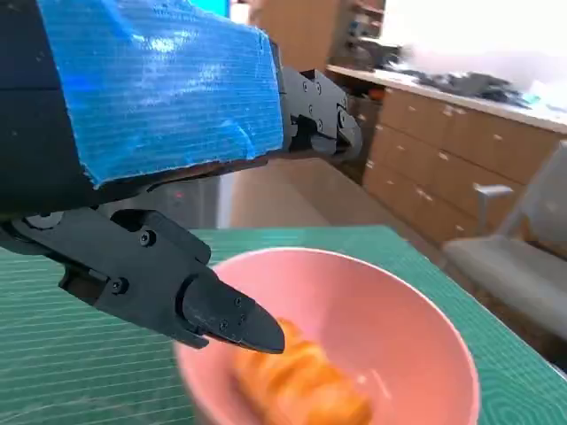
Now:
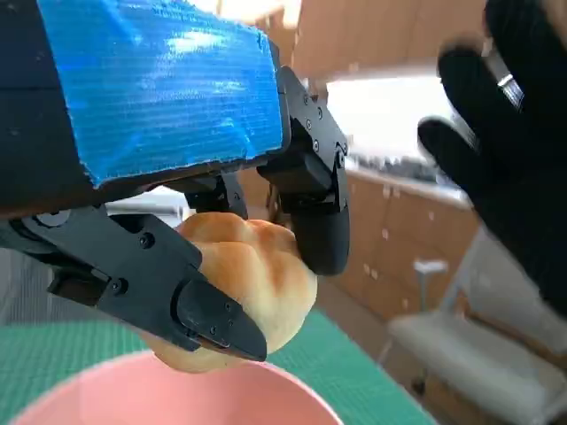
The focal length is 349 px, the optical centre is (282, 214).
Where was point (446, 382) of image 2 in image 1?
[500, 299]
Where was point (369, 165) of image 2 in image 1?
[430, 80]
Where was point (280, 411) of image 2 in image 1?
[376, 297]
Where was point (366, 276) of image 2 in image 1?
[419, 198]
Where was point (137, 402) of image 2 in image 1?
[257, 285]
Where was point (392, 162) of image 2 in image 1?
[458, 75]
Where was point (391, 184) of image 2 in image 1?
[454, 99]
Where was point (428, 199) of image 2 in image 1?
[496, 116]
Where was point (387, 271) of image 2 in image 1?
[443, 195]
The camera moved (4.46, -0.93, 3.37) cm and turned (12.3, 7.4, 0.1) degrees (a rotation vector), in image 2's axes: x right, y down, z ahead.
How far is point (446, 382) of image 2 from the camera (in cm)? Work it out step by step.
Same point in image 1: (500, 299)
Lens distortion: small
With the camera's turn undone = (500, 299) rotated by (-12.3, -7.4, -0.1) degrees = (455, 374)
Parallax in x = 455 - 446 = 9 px, too small to triangulate
Depth: about 103.5 cm
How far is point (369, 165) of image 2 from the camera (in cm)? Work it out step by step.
Same point in image 1: (430, 80)
Lens distortion: small
With the camera's turn undone = (430, 80) rotated by (-12.3, -7.4, -0.1) degrees = (373, 164)
Parallax in x = 373 - 369 = 4 px, too small to triangulate
Depth: about 253.5 cm
